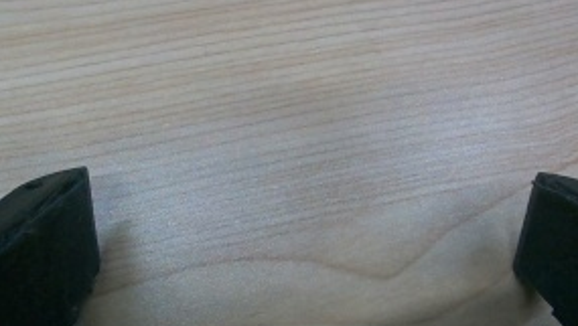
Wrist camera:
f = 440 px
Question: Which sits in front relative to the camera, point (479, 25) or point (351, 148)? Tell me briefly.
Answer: Point (351, 148) is closer to the camera.

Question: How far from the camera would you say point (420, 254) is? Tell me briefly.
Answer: It's about 11.0 centimeters away.

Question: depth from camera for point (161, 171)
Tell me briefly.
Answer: It's roughly 11.7 centimeters from the lens.

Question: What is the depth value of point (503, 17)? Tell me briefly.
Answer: About 14.6 centimeters from the camera.

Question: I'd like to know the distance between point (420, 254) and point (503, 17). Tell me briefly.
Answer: Best guess: 8.7 centimeters.

